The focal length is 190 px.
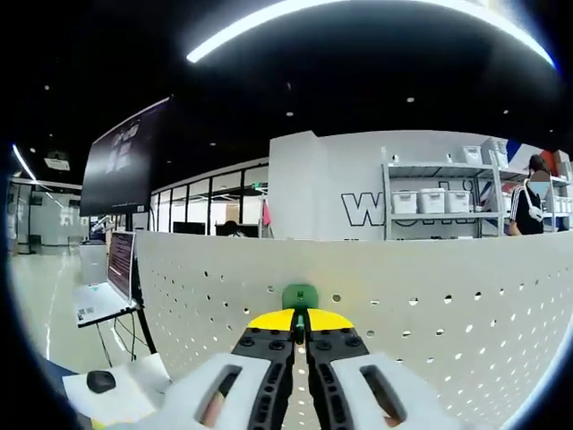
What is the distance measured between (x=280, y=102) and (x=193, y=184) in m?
3.455

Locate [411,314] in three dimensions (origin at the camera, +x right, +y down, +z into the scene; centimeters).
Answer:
(7.4, 6.2, 9.6)

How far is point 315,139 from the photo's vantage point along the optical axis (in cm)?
275.3

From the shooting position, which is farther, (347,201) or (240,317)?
(347,201)

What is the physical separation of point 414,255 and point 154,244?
31.3 centimetres

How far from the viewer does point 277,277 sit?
135 mm

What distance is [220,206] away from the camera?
4160mm

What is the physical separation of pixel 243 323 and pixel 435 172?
2543 millimetres

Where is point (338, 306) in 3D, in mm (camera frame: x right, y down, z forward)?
(28, 58, 116)

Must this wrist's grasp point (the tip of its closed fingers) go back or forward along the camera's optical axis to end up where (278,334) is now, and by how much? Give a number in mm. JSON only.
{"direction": "back", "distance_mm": 53}

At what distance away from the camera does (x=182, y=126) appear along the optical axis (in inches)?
96.33

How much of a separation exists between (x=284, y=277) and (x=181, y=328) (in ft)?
0.652

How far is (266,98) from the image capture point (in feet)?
6.984

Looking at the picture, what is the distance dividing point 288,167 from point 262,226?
960 millimetres

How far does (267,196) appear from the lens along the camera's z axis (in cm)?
285.1

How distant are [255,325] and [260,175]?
12.742ft

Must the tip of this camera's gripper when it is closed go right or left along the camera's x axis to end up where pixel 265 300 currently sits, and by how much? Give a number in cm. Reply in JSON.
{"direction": "left", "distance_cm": 3.6}

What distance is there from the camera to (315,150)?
8.860 ft

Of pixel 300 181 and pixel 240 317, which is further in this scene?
pixel 300 181

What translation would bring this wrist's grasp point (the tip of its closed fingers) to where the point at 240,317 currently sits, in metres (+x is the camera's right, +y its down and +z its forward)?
(-0.063, 0.033, 0.022)

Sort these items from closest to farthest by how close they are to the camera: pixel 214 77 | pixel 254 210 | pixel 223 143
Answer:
pixel 214 77 → pixel 223 143 → pixel 254 210

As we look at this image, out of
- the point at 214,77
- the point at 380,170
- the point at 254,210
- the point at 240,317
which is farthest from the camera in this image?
the point at 254,210

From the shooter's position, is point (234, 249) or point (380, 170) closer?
point (234, 249)

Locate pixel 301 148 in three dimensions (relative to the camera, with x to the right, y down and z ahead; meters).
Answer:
(0.061, -1.088, 2.730)

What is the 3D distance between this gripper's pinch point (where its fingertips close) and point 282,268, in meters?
0.031

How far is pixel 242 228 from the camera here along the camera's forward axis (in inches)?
116.81

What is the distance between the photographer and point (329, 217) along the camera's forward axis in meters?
2.679
